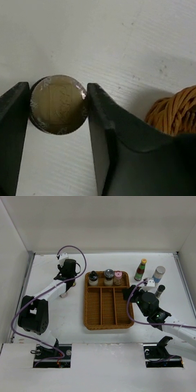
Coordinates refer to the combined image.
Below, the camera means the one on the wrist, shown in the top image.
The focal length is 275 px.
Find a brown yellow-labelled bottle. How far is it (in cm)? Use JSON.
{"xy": [58, 107], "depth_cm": 12.9}
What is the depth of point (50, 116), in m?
0.13
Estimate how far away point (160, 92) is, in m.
0.29
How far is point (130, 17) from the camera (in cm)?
30.2
